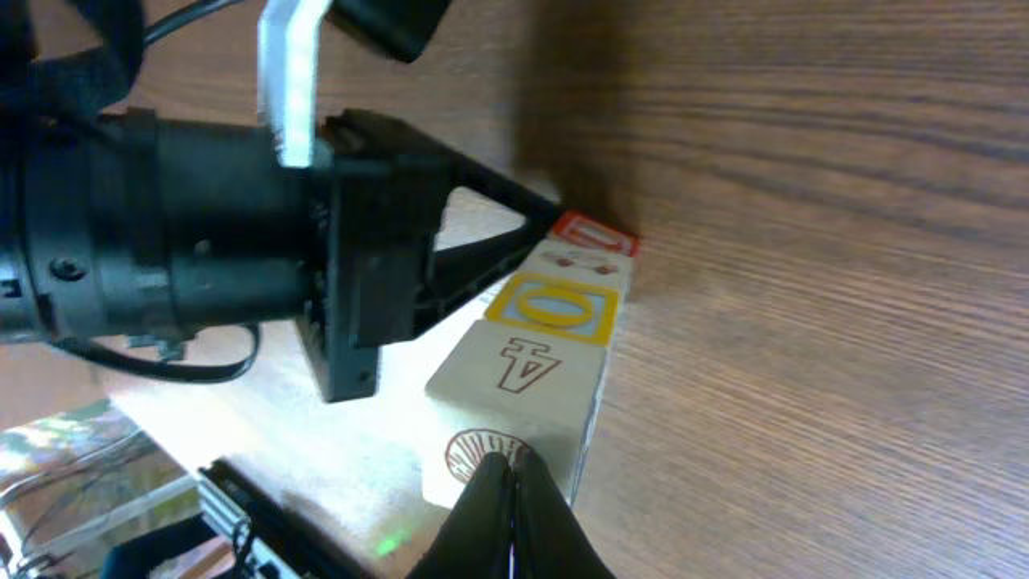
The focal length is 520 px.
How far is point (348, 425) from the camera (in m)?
0.35
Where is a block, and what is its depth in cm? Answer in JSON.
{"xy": [555, 306], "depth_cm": 13.8}
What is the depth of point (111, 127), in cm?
12.1
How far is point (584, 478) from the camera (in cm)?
23.7
